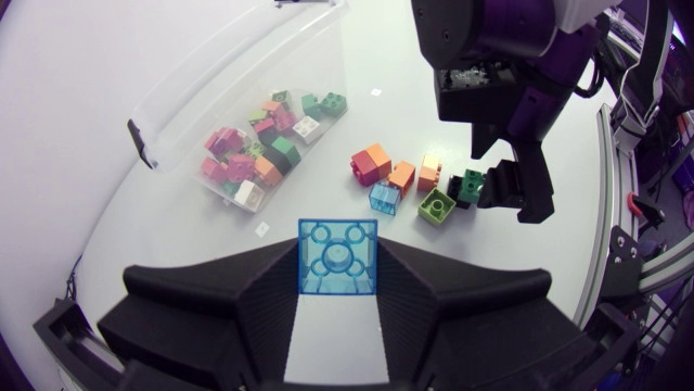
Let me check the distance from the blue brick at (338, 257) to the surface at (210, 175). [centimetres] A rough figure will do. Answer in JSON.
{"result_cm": 19}
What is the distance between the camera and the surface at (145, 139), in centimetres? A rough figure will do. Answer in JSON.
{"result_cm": 19}
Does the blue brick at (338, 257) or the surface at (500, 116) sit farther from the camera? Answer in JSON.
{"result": "surface at (500, 116)"}
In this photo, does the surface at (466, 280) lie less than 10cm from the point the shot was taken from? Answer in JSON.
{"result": true}
